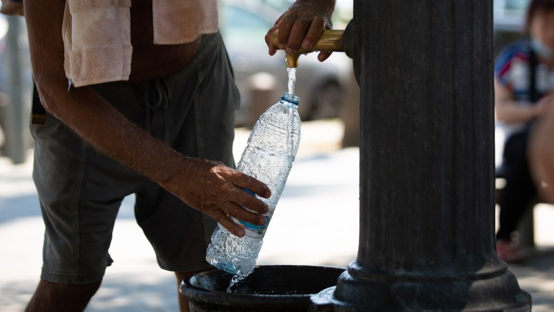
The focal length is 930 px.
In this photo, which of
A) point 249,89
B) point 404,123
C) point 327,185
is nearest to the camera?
point 404,123

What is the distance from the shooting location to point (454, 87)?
7.22 feet

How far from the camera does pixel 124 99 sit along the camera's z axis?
2.98 m

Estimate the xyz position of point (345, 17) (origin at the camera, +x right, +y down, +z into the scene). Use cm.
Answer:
(149, -300, 2017)

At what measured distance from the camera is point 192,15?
2766mm

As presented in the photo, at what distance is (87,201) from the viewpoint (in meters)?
3.00

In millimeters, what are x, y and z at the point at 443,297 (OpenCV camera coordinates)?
(394, 335, 2198)

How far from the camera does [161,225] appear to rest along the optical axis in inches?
123

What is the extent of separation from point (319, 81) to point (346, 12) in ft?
26.4

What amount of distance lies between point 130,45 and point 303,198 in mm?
5390

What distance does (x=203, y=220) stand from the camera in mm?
3131

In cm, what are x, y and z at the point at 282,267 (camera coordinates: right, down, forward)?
(2, 34, 284)

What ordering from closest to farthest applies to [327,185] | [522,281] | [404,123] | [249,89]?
1. [404,123]
2. [522,281]
3. [327,185]
4. [249,89]

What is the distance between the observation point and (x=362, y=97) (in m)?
2.34

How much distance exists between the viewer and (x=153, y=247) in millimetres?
3234

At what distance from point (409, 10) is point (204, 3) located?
0.76 m

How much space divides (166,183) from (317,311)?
0.55 metres

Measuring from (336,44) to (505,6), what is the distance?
38.4 feet

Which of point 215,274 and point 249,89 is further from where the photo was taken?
point 249,89

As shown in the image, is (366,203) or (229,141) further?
(229,141)

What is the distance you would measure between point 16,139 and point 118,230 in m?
3.95

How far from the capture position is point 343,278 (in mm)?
2380
